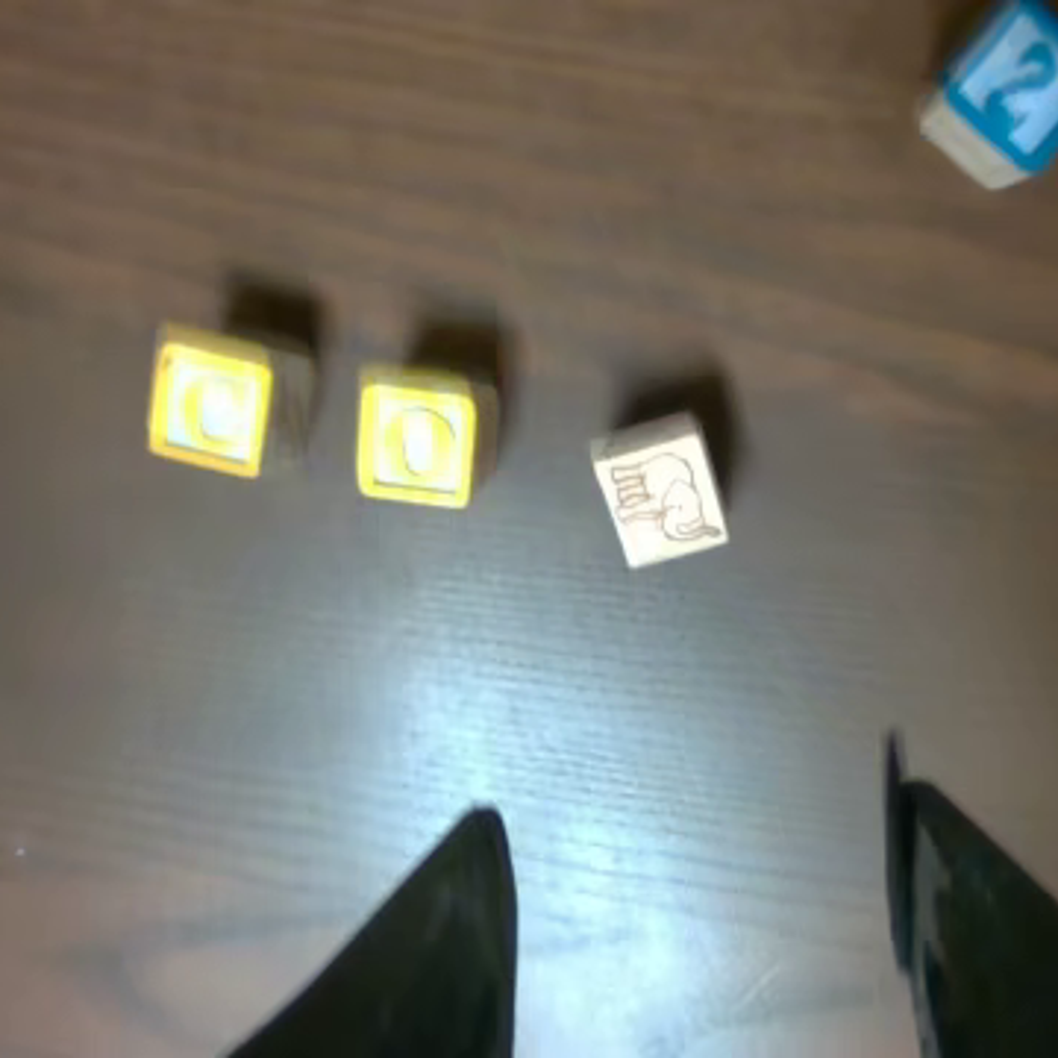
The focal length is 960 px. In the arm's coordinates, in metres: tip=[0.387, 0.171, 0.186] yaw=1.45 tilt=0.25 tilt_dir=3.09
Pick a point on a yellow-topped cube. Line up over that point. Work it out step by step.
Yellow-topped cube: pixel (210, 398)
Where the gripper would land: (688, 550)
Offset right in the picture ≈ -0.126 m
Offset up in the picture ≈ 0.039 m
Picture right, in the arm's axes = (cos(yaw), sin(yaw)) = (cos(1.45), sin(1.45)) = (0.121, 0.993)
Picture up, in the arm's axes = (-sin(yaw), cos(yaw)) = (-0.993, 0.121)
Move = offset right × picture right + offset up × picture up = -0.126 × (0.121, 0.993) + 0.039 × (-0.993, 0.121) = (-0.054, -0.120) m
New position = tip + move = (0.387, 0.171) + (-0.054, -0.120) = (0.333, 0.051) m
Distance to move = √((-0.054)² + (-0.120)²) = 0.132 m
Lined up before moving (within 0.02 m)? 0.132 ≥ 0.02, so no
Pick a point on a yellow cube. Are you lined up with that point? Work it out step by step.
Yellow cube: pixel (421, 415)
Where the gripper would land: (688, 550)
Offset right in the picture ≈ -0.070 m
Offset up in the picture ≈ 0.035 m
Picture right, in the arm's axes = (cos(yaw), sin(yaw)) = (cos(1.45), sin(1.45)) = (0.121, 0.993)
Picture up, in the arm's axes = (-sin(yaw), cos(yaw)) = (-0.993, 0.121)
Move = offset right × picture right + offset up × picture up = -0.070 × (0.121, 0.993) + 0.035 × (-0.993, 0.121) = (-0.043, -0.065) m
New position = tip + move = (0.387, 0.171) + (-0.043, -0.065) = (0.344, 0.106) m
Distance to move = √((-0.043)² + (-0.065)²) = 0.078 m
Lined up (within 0.02 m)? 0.078 ≥ 0.02, so no
